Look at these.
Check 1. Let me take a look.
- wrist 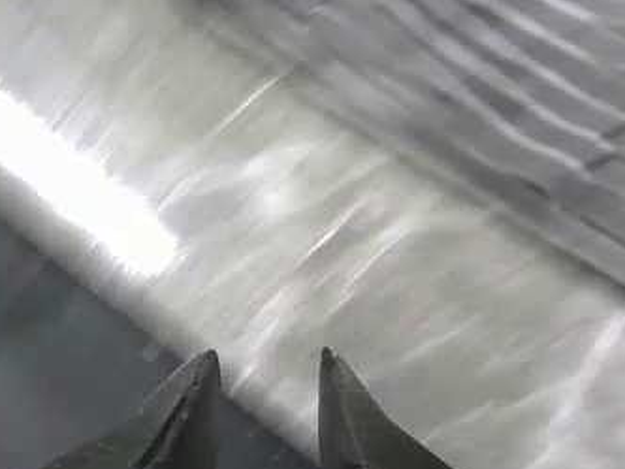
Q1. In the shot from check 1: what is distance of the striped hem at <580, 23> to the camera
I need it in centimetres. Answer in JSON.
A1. {"result_cm": 20.8}

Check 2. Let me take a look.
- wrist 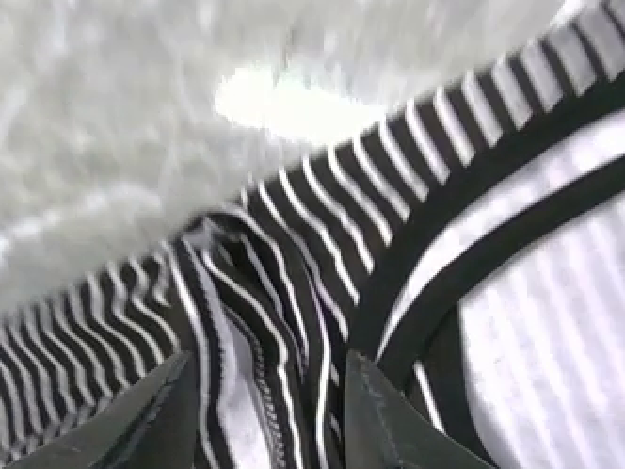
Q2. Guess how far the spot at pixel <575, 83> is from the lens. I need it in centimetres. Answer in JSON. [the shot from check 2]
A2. {"result_cm": 22.9}

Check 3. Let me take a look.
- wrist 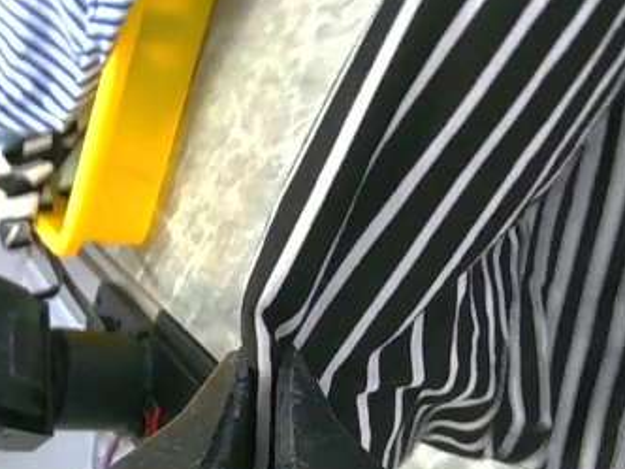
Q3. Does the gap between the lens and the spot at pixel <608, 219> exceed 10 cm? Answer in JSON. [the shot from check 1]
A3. {"result": true}

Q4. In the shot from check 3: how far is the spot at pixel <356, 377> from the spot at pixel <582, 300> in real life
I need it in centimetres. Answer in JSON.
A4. {"result_cm": 11.7}

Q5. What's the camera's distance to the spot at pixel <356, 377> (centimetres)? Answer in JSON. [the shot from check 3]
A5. {"result_cm": 16.7}

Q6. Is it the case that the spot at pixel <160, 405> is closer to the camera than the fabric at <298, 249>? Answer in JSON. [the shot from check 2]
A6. {"result": true}

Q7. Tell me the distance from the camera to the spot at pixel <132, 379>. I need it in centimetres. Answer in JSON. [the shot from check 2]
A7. {"result_cm": 28.3}

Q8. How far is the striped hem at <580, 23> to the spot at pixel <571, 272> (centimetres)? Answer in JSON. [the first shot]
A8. {"result_cm": 6.9}

